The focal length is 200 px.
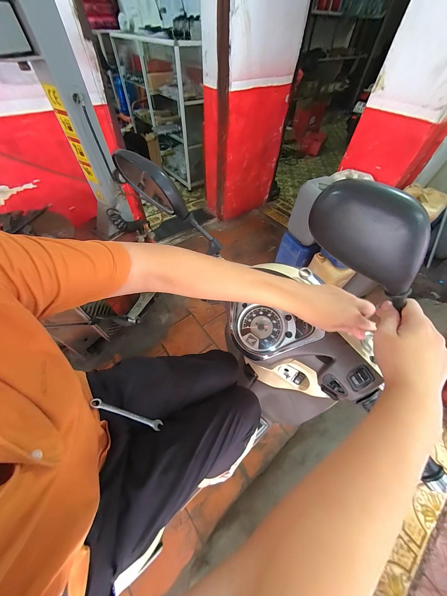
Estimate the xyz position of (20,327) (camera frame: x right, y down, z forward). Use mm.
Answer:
(-204, 30, 205)

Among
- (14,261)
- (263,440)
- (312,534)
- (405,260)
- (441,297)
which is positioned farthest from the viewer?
(441,297)

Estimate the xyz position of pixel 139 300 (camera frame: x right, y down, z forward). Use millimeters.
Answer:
(-518, 14, 1264)

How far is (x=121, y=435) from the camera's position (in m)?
0.393

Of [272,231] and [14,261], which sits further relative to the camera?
[272,231]

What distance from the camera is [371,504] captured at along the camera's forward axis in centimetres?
15.7

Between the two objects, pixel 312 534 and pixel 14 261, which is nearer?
pixel 312 534

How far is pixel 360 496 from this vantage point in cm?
16.3

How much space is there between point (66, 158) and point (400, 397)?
185.9cm

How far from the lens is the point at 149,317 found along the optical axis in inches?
63.95

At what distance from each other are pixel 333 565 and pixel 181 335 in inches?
58.21

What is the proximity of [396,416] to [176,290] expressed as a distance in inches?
11.66

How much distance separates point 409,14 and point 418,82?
0.302 meters

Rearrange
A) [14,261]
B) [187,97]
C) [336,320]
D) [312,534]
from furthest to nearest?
[187,97]
[336,320]
[14,261]
[312,534]

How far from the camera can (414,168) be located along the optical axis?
146.9 cm

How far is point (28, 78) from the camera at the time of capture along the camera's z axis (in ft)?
3.393

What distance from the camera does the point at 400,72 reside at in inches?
46.34

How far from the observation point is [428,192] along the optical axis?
1.332m

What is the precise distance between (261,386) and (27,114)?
1858mm

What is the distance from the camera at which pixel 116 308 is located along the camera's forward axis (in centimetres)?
128.7

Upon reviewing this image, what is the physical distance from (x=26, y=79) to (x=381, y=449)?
187.7cm

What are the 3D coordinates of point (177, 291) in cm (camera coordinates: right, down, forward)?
(-7.2, -1.0, 32.1)

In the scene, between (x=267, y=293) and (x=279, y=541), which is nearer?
(x=279, y=541)
